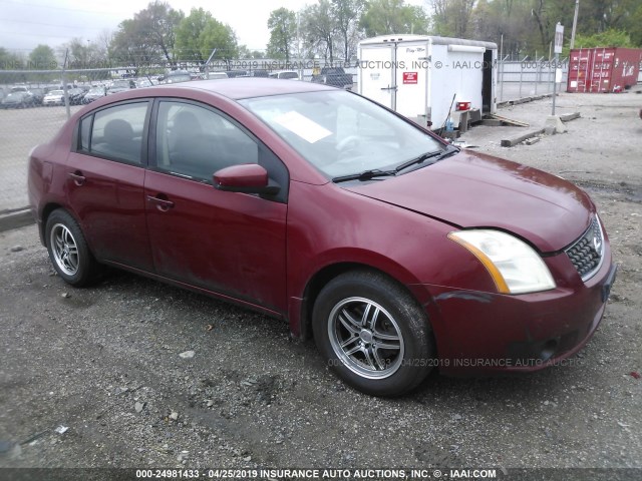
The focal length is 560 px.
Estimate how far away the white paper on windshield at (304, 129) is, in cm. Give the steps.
Edge pixels: (281, 115), (323, 138)
Actual size ≈ 30.6 cm
Size in pixels = √((323 - 281)² + (138 - 115)²) = 48 px
Depth = focal length · actual size / size in pixels = 560 · 30.6 / 48 = 357.0 cm
